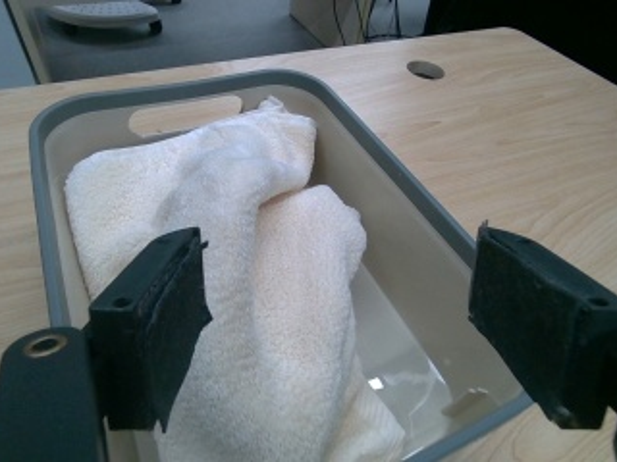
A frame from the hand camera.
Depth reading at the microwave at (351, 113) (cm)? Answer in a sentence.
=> I don't see the microwave anywhere in the frame.
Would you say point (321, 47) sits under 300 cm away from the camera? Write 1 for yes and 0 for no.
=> 1
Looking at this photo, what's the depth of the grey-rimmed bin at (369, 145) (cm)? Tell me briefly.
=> Approximately 26.9 cm.
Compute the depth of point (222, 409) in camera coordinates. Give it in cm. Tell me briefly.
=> Approximately 14.1 cm.
